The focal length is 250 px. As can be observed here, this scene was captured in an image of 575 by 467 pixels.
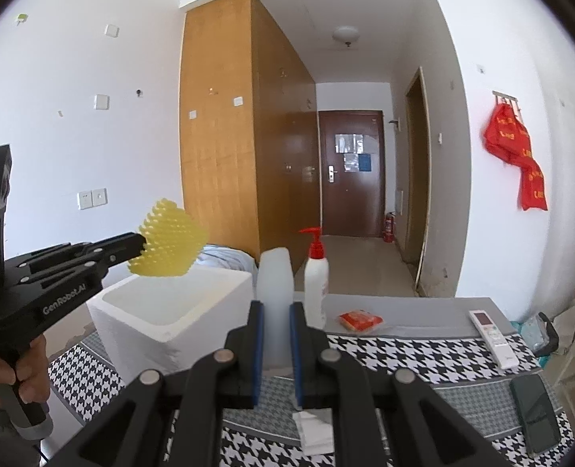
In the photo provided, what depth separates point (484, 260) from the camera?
107.9cm

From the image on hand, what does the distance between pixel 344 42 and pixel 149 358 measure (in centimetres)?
304.6

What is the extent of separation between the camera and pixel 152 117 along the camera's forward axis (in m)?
1.266

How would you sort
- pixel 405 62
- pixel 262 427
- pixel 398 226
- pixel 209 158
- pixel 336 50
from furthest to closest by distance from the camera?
pixel 398 226, pixel 336 50, pixel 405 62, pixel 209 158, pixel 262 427

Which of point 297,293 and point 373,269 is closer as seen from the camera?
point 297,293

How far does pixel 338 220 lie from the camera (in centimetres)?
392.1

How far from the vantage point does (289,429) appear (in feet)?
0.766

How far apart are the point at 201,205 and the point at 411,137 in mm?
2279

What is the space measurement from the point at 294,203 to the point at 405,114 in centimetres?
177.8

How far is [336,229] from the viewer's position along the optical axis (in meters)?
3.959

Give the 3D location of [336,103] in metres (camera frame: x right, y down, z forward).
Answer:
(0.805, -2.080, 3.468)

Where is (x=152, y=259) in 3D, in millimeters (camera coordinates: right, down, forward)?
(-112, 21, 181)

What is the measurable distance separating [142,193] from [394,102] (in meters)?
3.476

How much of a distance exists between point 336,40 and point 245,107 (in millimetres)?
1697

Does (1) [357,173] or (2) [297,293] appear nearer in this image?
(2) [297,293]

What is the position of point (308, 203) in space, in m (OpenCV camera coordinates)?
(0.261, -0.383, 3.049)

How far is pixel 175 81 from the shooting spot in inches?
55.07

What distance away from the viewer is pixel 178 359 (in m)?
0.191

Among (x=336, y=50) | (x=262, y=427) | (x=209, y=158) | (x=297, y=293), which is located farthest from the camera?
(x=336, y=50)

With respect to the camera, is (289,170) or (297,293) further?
(289,170)

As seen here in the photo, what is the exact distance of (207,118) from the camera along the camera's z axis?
1.460 meters

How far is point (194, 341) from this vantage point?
0.213m

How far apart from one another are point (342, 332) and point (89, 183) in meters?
1.277
